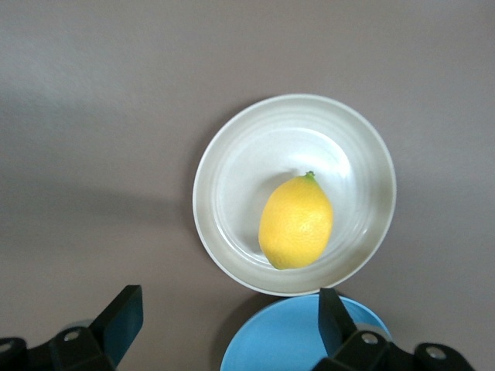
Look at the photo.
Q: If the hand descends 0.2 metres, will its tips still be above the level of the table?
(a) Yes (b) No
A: b
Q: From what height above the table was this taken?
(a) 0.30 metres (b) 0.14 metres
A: a
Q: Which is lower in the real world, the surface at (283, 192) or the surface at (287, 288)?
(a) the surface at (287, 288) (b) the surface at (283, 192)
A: a
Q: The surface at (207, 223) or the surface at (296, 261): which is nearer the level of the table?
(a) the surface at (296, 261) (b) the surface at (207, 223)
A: b
